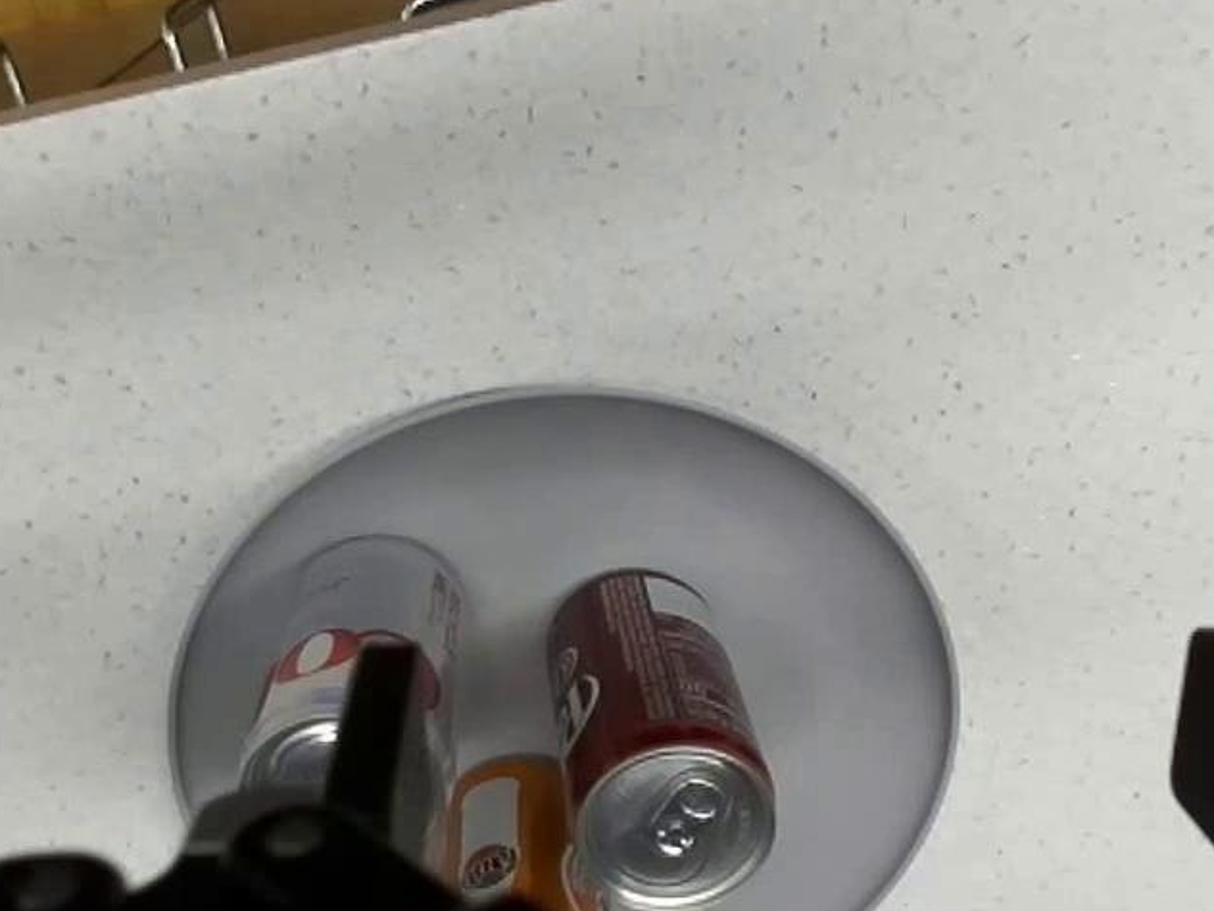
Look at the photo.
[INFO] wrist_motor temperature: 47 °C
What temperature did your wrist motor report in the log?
47 °C
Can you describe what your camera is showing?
Three drink cans stand on a round grey plate on a pale speckled surface, with parts of a black gripper in view.
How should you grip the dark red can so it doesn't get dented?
Gently, around its sides
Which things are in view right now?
I can see a dark red can, an orange can, a silver can with red lettering, a round grey plate and a speckled countertop.
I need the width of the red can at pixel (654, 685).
roughly 2.0 inches
